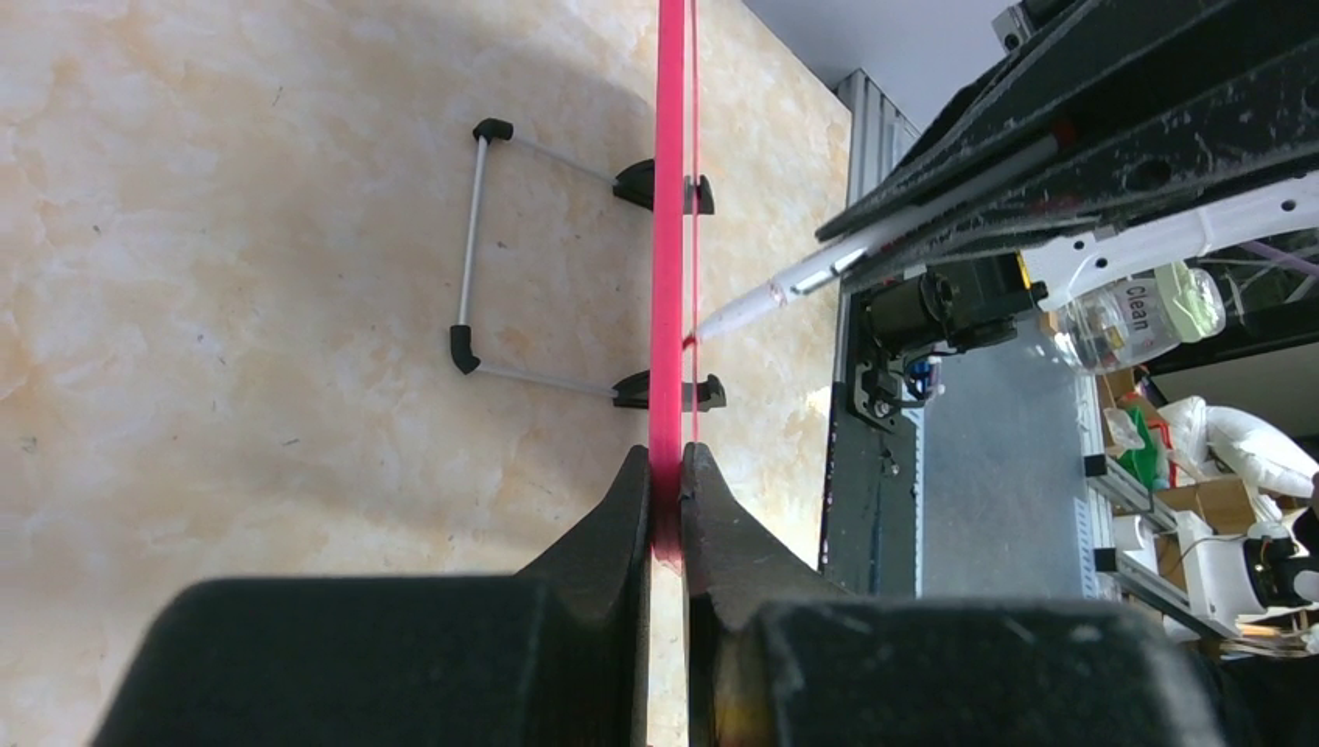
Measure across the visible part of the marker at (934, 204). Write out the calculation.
Real size ≈ 11.2 cm
Edge pixels: (696, 337), (1065, 132)
Size in the image = √((1065 - 696)² + (337 - 132)²) = 422 px
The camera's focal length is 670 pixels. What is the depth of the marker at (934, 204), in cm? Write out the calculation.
Depth = focal length × real size / size in the image = 670 × 11.2 / 422 = 17.8 cm
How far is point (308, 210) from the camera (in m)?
0.322
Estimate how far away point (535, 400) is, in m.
0.379
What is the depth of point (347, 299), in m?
0.324
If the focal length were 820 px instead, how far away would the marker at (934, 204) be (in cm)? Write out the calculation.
Depth = focal length × real size / size in the image = 820 × 11.2 / 422 = 21.8 cm
